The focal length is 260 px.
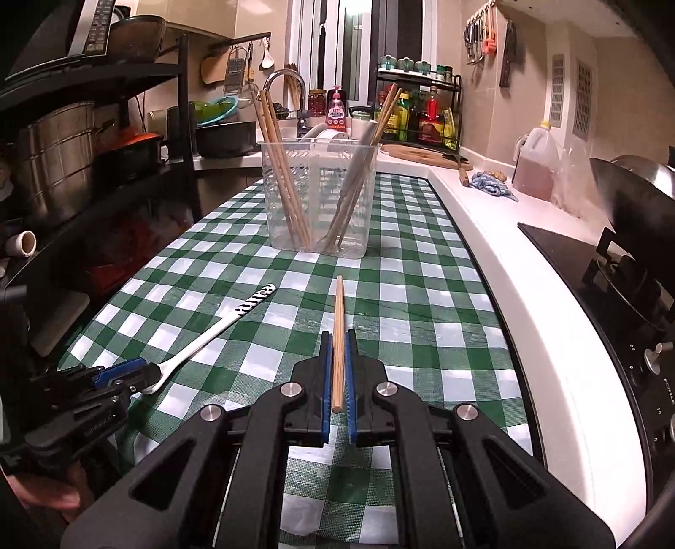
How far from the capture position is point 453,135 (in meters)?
0.94

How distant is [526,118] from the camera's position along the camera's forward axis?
1.931 feet

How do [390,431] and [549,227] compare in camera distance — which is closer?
[390,431]

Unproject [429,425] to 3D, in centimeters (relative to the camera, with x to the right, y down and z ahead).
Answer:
(2.6, 4.2, 6.1)

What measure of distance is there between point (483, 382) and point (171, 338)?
0.996 feet

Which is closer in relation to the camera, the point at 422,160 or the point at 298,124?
the point at 422,160

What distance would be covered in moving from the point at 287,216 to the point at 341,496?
31.8 cm

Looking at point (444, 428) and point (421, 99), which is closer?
point (444, 428)

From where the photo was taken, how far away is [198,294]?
10.91 inches

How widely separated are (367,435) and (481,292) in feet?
0.97

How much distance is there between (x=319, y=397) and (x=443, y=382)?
161 millimetres

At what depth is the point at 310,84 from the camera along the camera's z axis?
114.6 centimetres

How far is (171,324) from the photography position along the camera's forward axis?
0.23 meters

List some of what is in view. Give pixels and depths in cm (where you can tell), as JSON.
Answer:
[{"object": "white counter", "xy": [485, 220], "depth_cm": 36.5}, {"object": "clear plastic container", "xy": [321, 203]}, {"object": "wok", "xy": [633, 190]}, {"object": "black stove", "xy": [591, 262]}, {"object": "wooden chopstick", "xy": [338, 313]}, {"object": "dark shelf rack", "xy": [133, 193], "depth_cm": 57.3}]

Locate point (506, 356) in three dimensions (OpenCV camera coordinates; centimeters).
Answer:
(17.2, 8.1, 21.4)

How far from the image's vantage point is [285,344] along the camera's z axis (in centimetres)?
22.9

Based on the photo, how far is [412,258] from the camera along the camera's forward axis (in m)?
0.36

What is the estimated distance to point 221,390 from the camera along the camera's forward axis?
0.18 meters
